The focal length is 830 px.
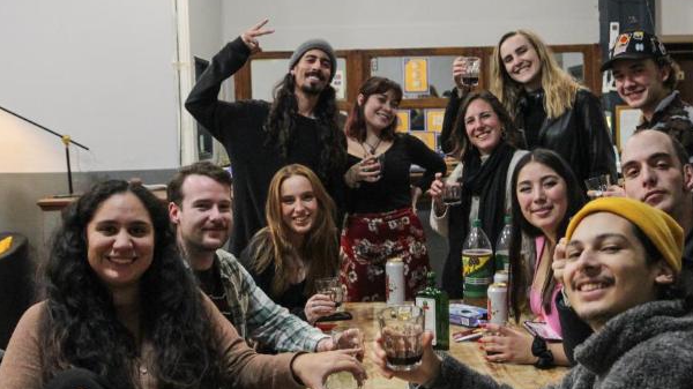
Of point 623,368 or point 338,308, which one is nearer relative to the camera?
point 623,368

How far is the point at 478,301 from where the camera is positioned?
2714mm

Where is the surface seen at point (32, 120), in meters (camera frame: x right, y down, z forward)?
(-2.22, -0.53, 5.97)

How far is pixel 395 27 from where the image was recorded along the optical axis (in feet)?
23.7

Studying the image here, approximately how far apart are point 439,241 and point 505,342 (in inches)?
119

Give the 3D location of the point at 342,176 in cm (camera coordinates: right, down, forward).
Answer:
(-2, -8, 356)

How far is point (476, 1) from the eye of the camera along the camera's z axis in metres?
7.19

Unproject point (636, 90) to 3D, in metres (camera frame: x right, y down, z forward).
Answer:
(1.01, -0.36, 2.82)

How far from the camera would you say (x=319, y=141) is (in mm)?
3526

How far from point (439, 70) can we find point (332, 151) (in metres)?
3.95

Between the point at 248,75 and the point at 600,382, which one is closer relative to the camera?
the point at 600,382

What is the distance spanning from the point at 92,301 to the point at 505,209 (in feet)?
5.84

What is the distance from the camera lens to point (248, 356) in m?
2.13

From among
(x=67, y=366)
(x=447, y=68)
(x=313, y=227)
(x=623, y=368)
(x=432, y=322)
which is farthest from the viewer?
(x=447, y=68)

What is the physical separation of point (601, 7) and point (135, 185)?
19.0ft

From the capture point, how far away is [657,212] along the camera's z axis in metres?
1.33

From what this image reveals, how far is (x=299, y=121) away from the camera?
3549 mm

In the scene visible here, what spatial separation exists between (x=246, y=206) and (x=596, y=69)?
4583mm

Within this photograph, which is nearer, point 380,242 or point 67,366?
point 67,366

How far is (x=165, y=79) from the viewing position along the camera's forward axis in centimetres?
598

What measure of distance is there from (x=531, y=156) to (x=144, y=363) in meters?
1.30

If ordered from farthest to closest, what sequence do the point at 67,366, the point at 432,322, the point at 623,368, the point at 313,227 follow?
the point at 313,227
the point at 432,322
the point at 67,366
the point at 623,368

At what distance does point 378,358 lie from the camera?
1678 millimetres
